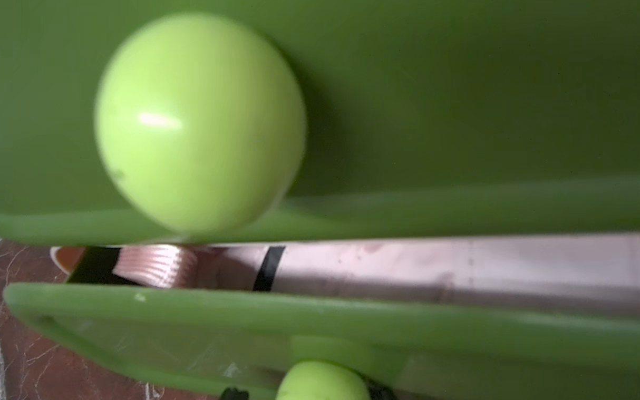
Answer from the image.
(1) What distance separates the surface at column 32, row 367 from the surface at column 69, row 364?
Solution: I get 3.6 centimeters.
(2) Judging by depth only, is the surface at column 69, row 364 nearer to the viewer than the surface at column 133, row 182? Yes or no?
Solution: No.
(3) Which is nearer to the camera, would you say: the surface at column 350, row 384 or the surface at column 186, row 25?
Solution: The surface at column 186, row 25 sits closer.
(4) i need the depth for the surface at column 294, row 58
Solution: The surface at column 294, row 58 sits about 4.5 centimeters away.
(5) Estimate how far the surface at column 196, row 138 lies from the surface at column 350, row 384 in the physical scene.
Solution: Estimated: 6.7 centimeters.
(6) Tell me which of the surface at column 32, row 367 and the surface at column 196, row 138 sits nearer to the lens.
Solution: The surface at column 196, row 138 is the nearer one.
